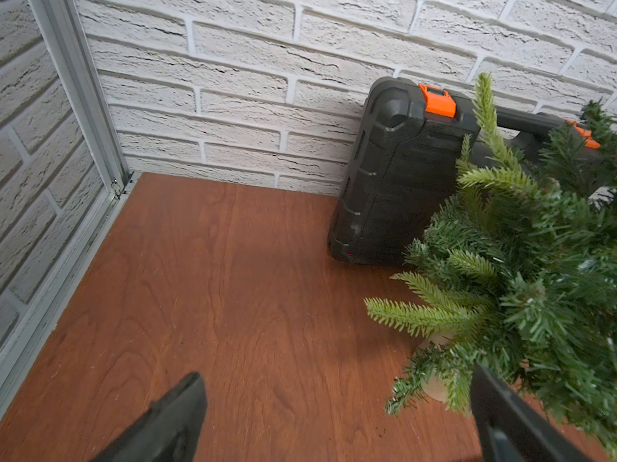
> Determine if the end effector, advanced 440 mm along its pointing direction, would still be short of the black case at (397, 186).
nope
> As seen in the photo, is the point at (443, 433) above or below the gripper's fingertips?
below
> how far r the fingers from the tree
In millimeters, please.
211
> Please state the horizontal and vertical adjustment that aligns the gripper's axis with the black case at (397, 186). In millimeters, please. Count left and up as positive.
[-74, -40]
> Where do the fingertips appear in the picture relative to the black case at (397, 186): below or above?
below
